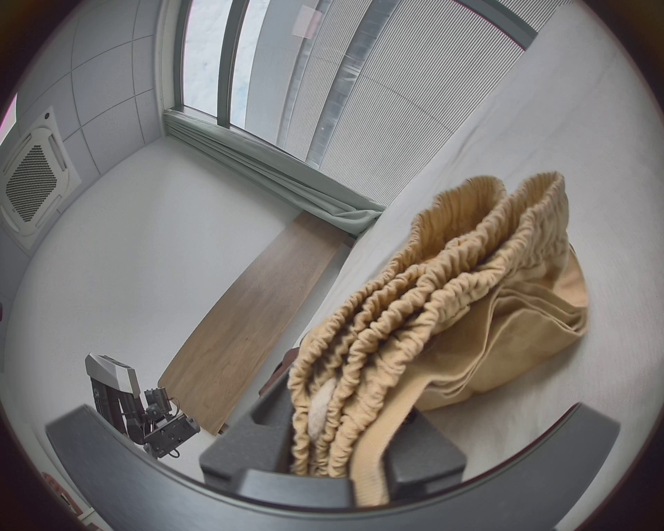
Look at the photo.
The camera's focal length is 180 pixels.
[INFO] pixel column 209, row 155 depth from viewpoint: 1.361 meters.
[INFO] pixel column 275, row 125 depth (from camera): 1.056 meters.
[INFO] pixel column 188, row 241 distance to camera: 0.979 meters.
